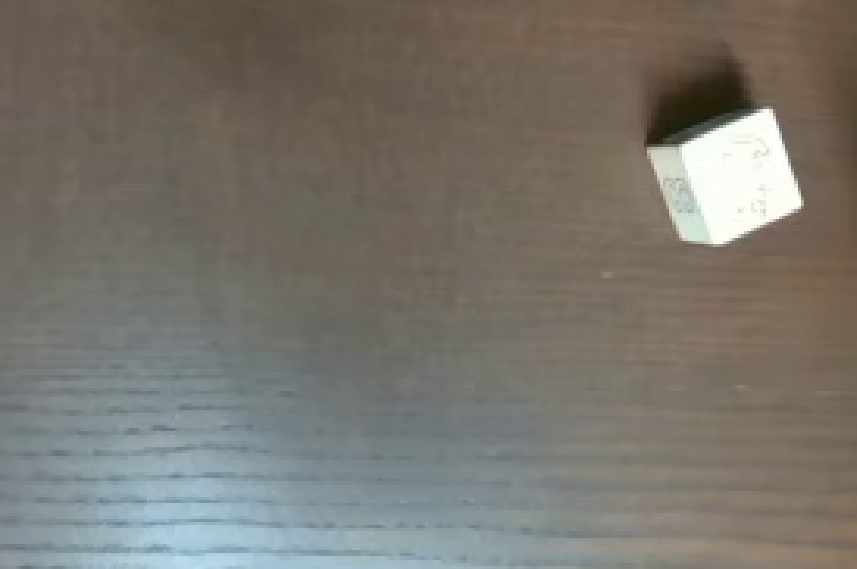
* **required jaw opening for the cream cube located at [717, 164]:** 3.5 centimeters
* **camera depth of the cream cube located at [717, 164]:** 28.1 centimeters
